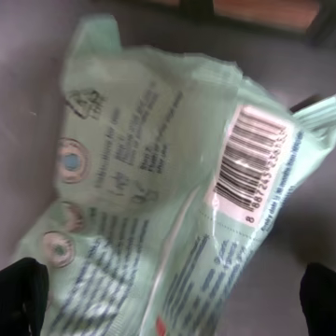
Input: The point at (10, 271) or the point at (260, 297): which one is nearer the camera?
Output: The point at (10, 271)
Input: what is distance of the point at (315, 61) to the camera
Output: 9.9cm
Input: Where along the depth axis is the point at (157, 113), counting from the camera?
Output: 9.9cm
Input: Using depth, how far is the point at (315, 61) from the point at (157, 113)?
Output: 5.5cm
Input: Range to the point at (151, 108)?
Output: 9.9cm
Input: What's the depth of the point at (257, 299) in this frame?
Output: 11.2cm
